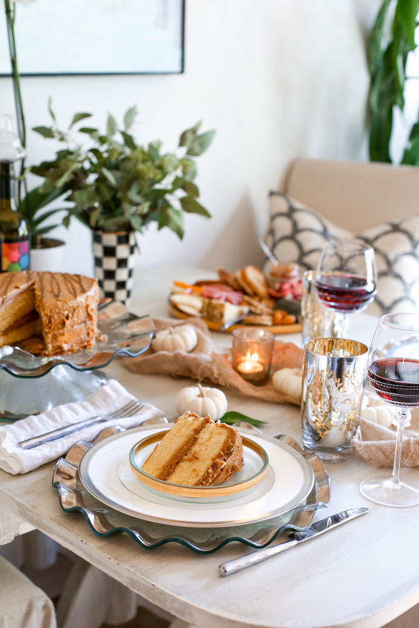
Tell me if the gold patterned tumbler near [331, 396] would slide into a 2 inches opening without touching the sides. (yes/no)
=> No.
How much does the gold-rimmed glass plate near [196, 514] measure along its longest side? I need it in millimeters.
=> I make the gold-rimmed glass plate near [196, 514] about 266 millimeters.
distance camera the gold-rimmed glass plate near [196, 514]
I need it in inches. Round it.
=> 44 inches from the camera.
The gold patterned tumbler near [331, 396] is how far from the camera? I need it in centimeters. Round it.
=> Maybe 130 centimeters.
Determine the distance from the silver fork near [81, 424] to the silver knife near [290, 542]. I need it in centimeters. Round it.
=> Roughly 38 centimeters.
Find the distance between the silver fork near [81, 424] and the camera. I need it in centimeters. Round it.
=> It's about 135 centimeters away.
